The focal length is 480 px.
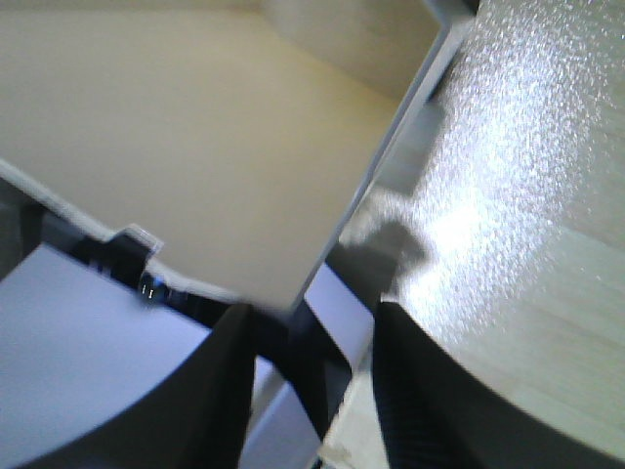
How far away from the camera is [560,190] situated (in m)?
0.645

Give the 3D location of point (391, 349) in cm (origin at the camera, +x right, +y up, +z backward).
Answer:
(1.6, -2.7, -10.0)

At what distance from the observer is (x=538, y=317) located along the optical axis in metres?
0.689

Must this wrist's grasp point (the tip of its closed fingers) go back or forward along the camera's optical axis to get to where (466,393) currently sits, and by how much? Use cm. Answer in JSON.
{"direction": "back", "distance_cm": 4.1}

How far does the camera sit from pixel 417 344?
0.317 ft

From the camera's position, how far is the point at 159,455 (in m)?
0.061

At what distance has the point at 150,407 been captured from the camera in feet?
0.251

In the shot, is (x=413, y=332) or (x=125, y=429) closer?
(x=125, y=429)

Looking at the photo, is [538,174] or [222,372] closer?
[222,372]

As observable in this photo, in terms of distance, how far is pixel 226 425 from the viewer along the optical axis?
0.091 meters

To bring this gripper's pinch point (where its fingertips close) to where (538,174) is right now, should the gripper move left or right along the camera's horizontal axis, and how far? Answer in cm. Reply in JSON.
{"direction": "right", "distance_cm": 29.9}

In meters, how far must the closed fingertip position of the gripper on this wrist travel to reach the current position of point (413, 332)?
0.028

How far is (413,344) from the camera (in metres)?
0.096

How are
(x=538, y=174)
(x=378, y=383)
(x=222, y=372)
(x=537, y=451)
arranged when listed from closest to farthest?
(x=537, y=451), (x=222, y=372), (x=378, y=383), (x=538, y=174)

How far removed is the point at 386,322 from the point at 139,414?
5.4 centimetres

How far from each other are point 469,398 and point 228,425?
45 mm

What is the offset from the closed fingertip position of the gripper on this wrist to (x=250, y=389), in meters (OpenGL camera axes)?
(-0.016, -0.012, -0.001)

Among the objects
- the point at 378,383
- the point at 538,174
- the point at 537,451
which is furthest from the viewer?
the point at 538,174

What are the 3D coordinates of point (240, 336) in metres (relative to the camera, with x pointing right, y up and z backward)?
(-0.015, -0.024, -0.101)

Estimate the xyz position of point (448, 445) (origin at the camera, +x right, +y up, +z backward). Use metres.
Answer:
(0.018, -0.030, -0.066)

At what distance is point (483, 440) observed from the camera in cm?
6.5

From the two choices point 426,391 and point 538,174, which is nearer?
point 426,391

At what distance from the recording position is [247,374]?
11.2 cm

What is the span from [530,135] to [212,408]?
0.657 metres

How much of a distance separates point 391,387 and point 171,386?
4.5cm

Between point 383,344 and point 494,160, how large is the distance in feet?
2.016
